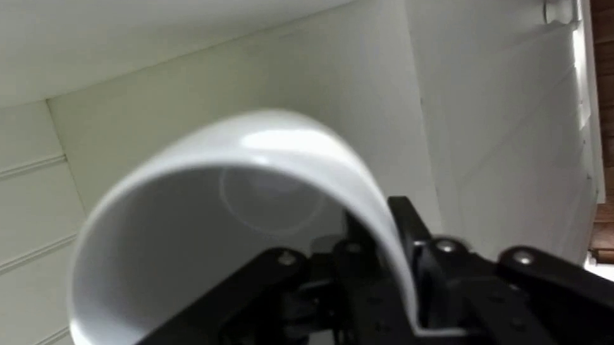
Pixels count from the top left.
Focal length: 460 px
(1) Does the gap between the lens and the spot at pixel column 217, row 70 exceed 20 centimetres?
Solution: yep
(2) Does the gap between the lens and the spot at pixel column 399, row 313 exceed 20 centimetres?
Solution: nope
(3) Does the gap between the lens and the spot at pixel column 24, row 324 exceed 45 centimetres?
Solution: nope
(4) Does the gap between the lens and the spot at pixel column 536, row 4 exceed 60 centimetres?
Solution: nope
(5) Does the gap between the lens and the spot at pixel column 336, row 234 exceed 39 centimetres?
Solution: nope
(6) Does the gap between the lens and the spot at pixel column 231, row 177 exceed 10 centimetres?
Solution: yep
